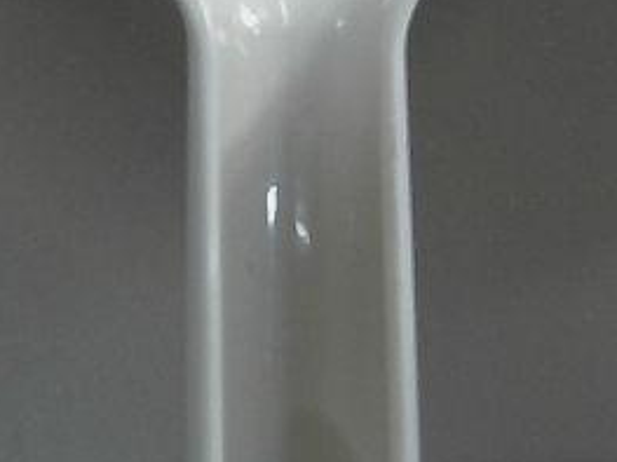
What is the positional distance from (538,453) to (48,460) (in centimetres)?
12.6

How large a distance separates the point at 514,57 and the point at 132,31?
0.092 meters

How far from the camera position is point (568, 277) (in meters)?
0.277

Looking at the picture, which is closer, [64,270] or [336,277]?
[336,277]

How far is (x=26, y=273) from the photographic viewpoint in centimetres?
26.8

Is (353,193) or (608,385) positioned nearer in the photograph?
(353,193)

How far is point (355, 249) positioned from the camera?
15.2 cm

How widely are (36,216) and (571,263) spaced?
133 millimetres

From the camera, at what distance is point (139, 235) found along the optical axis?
268 millimetres

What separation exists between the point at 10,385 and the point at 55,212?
1.84 inches

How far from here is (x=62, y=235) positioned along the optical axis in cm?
26.6

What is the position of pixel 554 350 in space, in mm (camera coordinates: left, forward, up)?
(-61, 280, -30)

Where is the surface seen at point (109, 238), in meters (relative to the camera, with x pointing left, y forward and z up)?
(0.049, 0.267, -0.002)

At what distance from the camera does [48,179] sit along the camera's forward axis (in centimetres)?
26.4

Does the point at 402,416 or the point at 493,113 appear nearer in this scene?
the point at 402,416

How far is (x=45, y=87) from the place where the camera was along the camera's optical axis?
0.851 feet

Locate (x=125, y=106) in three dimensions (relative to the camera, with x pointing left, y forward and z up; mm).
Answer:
(44, 262, 30)

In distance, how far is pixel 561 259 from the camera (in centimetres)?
27.6

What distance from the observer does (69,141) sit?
0.860ft

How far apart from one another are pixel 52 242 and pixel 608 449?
15.0 cm
